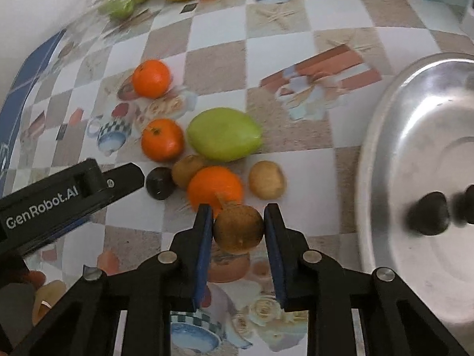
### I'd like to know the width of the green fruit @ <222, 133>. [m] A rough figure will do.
about 0.05 m

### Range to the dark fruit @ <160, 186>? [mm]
about 177 mm

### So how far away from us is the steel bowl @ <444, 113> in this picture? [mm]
about 146 mm

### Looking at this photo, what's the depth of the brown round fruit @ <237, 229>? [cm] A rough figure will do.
about 11 cm

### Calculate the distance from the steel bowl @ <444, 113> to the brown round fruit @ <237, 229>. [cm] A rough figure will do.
about 19 cm

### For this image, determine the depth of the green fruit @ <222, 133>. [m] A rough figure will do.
about 0.16 m

